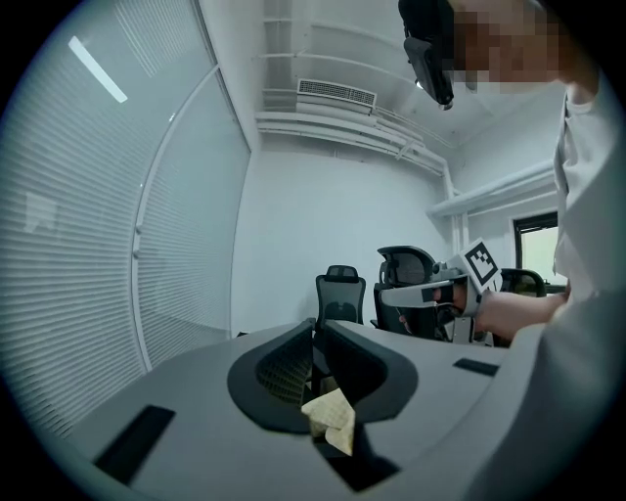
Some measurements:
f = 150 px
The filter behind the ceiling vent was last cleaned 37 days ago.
Out of the walls at (314, 209) and the point at (396, 162), which one is the farther away?

Seen from the camera, of the walls at (314, 209) and the point at (396, 162) the further one is the point at (396, 162).

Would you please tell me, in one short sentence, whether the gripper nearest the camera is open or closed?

It is nearly closed, with only a narrow gap between the tips of its jaws.

What is the distance between the point at (276, 171) and the point at (396, 162), measured point to point?

Measured point to point, the point at (276, 171) and the point at (396, 162) are 2.02 metres apart.

Of the point at (255, 139) and the point at (433, 224), which sits deeper in the scene?

In this photo, of the point at (255, 139) and the point at (433, 224), the more distant one is the point at (433, 224).

which of the point at (276, 171) and the point at (236, 216) does the camera see from farther away

As for the point at (276, 171) and the point at (236, 216), the farther away is the point at (276, 171).

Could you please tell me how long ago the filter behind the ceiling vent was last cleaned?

37 days ago

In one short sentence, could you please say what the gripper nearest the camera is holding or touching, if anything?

It appears to be touching a pale yellow, crumpled piece of thin material.

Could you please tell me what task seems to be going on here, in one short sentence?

A person seems to be using hand-held grippers to handle something at a grey table.

